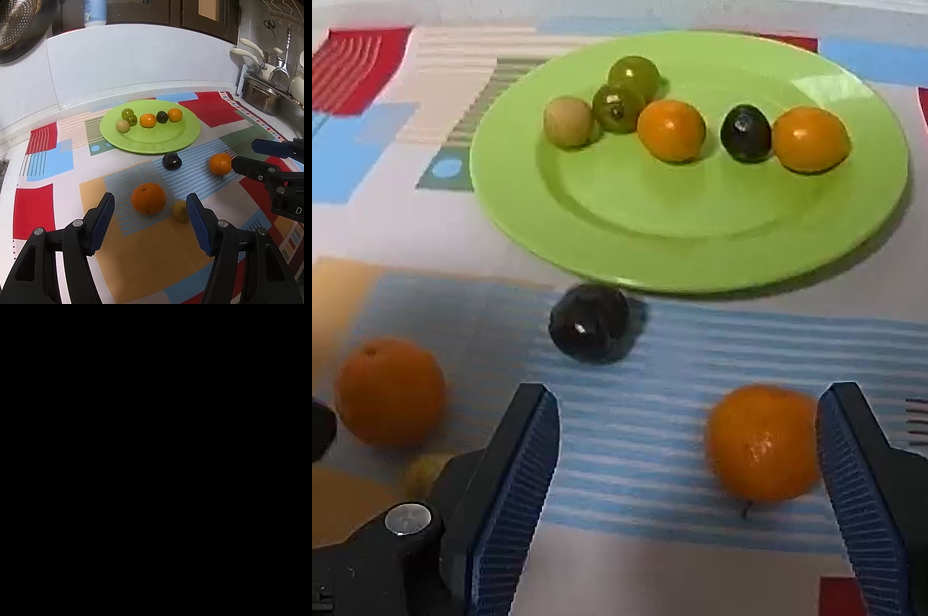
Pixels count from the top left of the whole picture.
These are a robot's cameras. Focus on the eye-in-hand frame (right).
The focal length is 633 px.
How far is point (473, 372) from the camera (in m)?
0.229
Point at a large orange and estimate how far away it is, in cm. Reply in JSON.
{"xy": [391, 393], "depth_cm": 18.6}
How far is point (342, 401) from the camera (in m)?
0.185
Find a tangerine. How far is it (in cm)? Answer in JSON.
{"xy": [763, 440], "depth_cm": 17.5}
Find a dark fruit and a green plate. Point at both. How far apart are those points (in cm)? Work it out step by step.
Dark fruit: at (588, 323), depth ≈ 22.1 cm
Green plate: at (677, 229), depth ≈ 28.3 cm
Difference across the image ≈ 4.5 cm
Depth difference = 28.3 - 22.1 = 6.2 cm
Straight-line distance = sqrt(difference across the image^2 + depth difference^2) = sqrt(4.5^2 + 6.2^2) = 7.7 cm
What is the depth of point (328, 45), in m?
0.427
